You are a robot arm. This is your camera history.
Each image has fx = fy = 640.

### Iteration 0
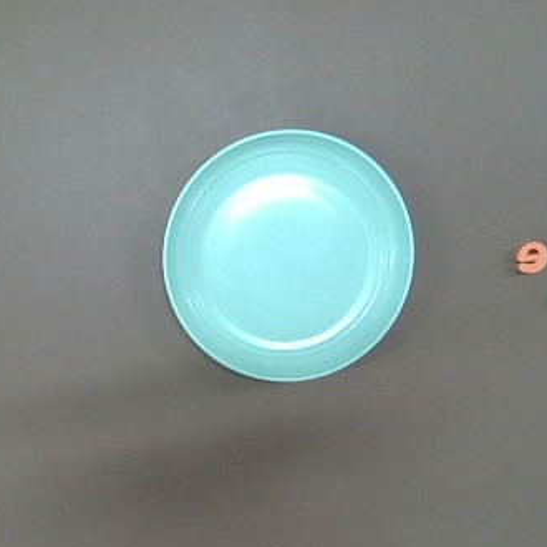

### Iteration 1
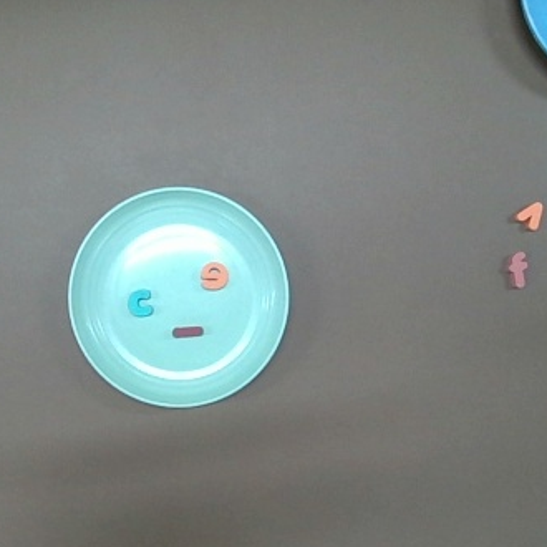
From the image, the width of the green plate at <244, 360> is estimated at 0.20m.
